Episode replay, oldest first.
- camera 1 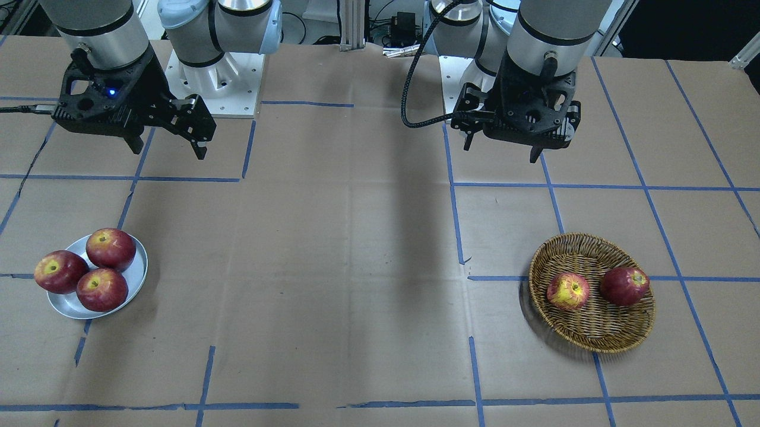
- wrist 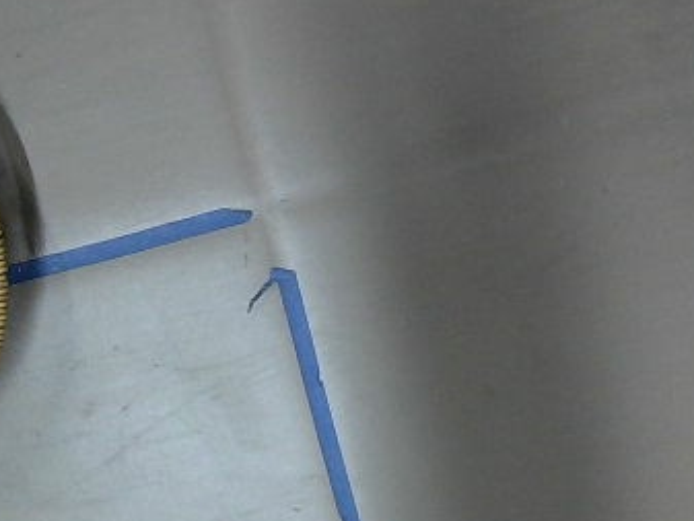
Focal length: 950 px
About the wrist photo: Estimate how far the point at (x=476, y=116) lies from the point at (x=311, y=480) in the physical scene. 20 centimeters
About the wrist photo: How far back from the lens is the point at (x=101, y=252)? 47 centimeters
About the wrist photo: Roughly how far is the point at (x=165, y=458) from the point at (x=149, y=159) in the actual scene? 16 centimeters
